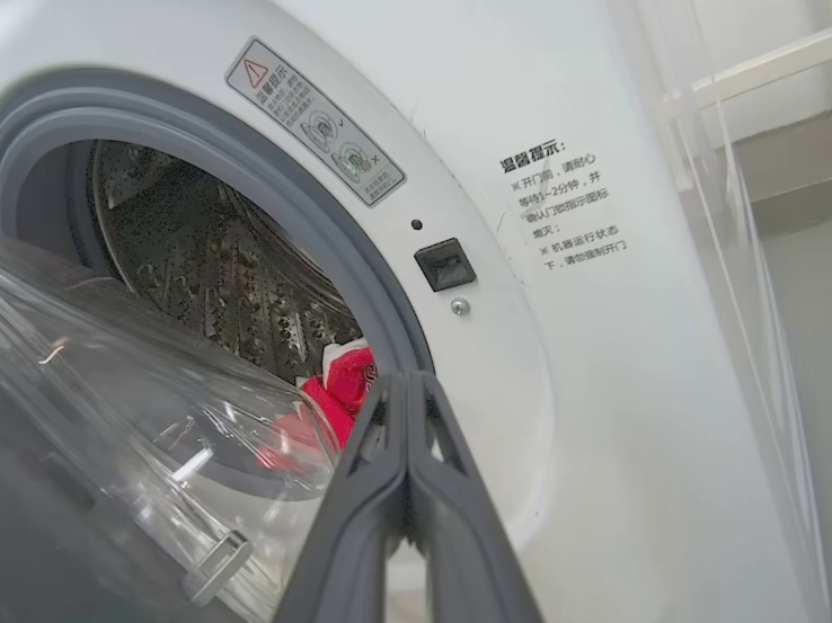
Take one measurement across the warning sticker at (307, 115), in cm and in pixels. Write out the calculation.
Real span: about 7.9 cm
Endpoints: (239, 56), (392, 189)
Span in the image = sqrt((392 - 239)^2 + (189 - 56)^2) = 203 px
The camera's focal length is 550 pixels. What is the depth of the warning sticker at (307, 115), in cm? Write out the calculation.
Distance = focal length * real span / span in the image = 550 * 7.9 / 203 = 21.4 cm
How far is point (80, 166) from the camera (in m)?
0.397
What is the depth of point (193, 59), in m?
0.225
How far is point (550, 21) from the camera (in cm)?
15.3
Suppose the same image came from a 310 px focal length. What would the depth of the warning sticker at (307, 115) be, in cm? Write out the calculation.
Distance = focal length * real span / span in the image = 310 * 7.9 / 203 = 12.1 cm
